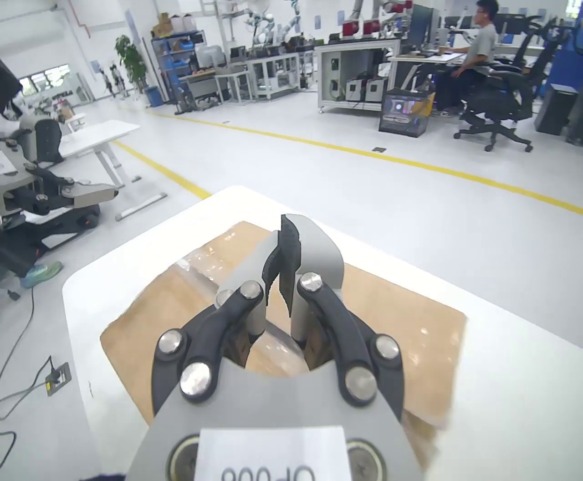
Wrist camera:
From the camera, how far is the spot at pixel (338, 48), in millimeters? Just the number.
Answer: 2744
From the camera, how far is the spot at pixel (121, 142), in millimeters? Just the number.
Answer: 3711
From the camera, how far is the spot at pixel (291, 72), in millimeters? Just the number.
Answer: 4493
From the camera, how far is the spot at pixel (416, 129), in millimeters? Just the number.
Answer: 2277
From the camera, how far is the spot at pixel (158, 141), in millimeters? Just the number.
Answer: 3411
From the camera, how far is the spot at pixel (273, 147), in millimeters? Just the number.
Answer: 2589
